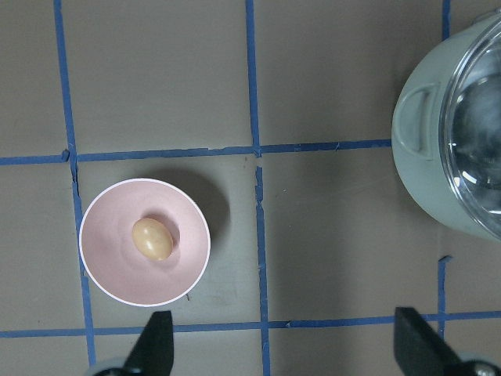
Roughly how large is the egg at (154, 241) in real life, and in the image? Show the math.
Physical size ≈ 5.7 cm
Edge pixels: (136, 222), (168, 255)
Size in the image = √((168 − 136)² + (255 − 222)²) = 46 px
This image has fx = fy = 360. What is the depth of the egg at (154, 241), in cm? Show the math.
Depth = focal length × physical size ÷ size in the image = 360 × 5.7 ÷ 46 = 44.6 cm
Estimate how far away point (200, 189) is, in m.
0.477
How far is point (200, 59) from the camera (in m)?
0.457
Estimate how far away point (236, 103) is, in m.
0.463
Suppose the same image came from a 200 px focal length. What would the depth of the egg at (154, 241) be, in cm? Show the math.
Depth = focal length × physical size ÷ size in the image = 200 × 5.7 ÷ 46 = 24.8 cm
